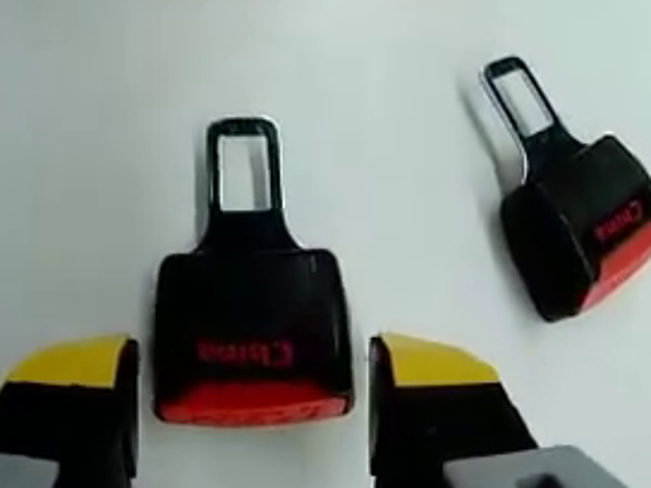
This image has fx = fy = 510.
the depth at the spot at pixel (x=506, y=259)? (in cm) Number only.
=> 16.9
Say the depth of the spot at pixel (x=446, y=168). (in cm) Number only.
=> 17.4
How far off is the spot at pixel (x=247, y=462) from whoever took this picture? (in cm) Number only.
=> 14.2
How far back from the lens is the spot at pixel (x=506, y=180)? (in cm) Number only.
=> 17.6
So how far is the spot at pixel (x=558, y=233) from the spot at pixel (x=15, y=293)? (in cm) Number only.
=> 17.1
